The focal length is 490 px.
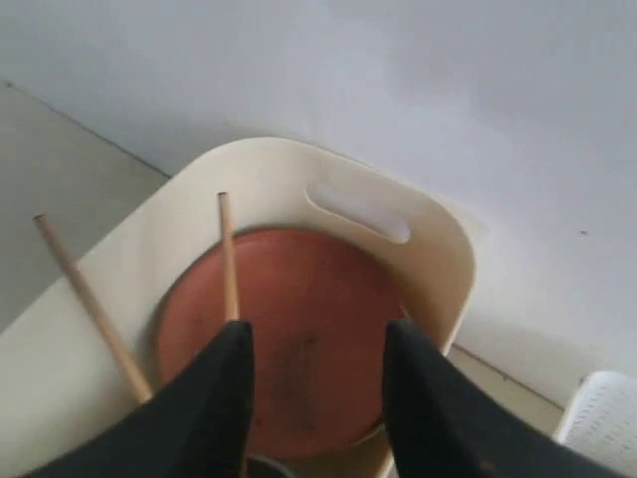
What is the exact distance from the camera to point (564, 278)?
0.798ft

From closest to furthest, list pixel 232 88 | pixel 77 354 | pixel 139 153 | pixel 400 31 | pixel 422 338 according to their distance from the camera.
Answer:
pixel 422 338 < pixel 400 31 < pixel 77 354 < pixel 232 88 < pixel 139 153

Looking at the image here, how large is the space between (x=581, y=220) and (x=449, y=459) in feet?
0.569

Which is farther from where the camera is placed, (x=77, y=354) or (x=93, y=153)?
(x=93, y=153)

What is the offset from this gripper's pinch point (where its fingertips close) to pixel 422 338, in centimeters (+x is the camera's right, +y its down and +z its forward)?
(2.1, -0.8, -1.5)

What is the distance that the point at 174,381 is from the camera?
0.286ft

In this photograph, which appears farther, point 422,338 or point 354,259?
point 354,259

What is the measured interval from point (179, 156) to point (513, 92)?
0.318 metres

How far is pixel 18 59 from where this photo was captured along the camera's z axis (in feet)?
1.741

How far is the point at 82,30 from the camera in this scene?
38.3cm

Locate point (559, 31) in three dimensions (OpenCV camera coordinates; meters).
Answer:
(0.079, -0.061, 0.160)

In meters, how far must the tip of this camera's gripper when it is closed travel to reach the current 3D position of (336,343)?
0.184

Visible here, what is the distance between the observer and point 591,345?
26.5 cm

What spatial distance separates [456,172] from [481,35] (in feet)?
0.248

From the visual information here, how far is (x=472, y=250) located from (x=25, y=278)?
0.377 m

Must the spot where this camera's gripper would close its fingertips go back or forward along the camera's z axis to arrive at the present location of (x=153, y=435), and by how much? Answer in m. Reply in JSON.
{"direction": "back", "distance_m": 0.050}

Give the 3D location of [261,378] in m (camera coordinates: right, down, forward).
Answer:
(-0.032, 0.094, 0.289)

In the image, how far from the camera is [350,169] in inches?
11.14

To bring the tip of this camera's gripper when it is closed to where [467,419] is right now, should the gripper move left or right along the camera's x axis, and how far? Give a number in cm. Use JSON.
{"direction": "right", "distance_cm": 2.2}

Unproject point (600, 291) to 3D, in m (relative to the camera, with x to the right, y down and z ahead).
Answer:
(0.134, 0.034, 0.234)

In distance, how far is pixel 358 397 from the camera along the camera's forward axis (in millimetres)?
277

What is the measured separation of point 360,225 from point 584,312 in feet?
0.436

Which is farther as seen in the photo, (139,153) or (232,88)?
(139,153)

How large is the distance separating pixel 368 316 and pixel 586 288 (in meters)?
0.122

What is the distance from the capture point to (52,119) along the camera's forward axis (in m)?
0.558

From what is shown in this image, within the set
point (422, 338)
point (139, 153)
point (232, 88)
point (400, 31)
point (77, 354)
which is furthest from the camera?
point (139, 153)

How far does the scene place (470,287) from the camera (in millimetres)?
229
